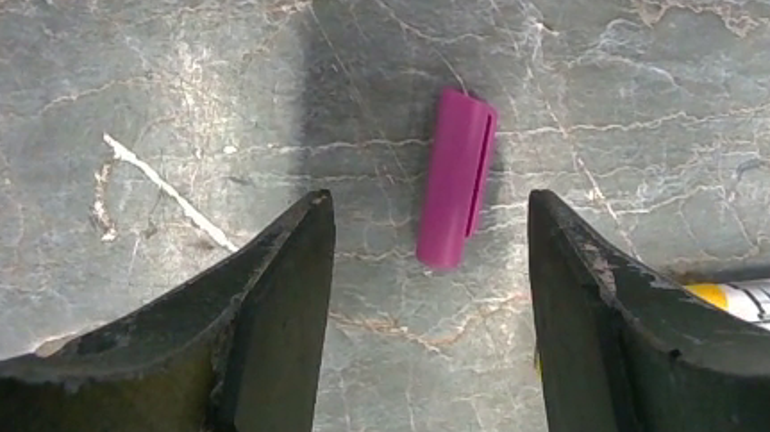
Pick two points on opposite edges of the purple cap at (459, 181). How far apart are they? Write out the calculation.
Physical size ≈ 1.3 cm
Edge pixels: (429, 176), (484, 185)
Size in the image = √((484 - 429)² + (185 - 176)²) = 56 px
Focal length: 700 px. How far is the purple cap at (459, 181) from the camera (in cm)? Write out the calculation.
Depth = focal length × physical size / size in the image = 700 × 1.3 / 56 = 16.2 cm
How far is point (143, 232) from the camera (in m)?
0.16
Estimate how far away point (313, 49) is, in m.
0.16
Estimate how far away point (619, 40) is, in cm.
16.8
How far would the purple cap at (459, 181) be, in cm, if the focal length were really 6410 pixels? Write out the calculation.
Depth = focal length × physical size / size in the image = 6410 × 1.3 / 56 = 148.8 cm
